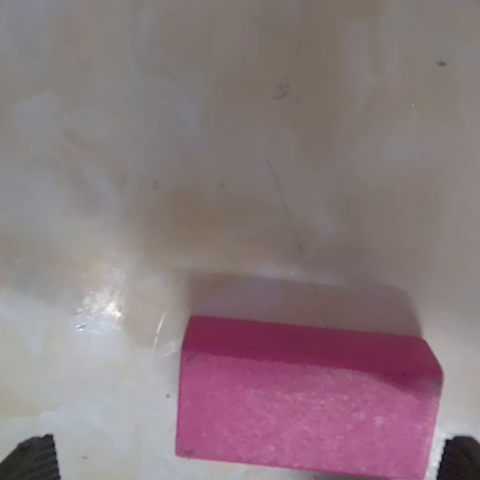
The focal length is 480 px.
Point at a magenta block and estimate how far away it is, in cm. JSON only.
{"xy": [291, 397], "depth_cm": 11.1}
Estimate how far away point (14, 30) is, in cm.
11.0
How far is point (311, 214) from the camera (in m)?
0.12
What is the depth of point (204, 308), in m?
0.12
